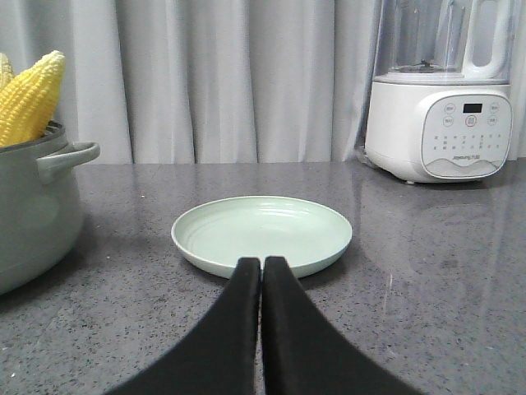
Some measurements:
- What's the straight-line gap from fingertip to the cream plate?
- 35.6 centimeters
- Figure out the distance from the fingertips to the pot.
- 30.5 centimeters
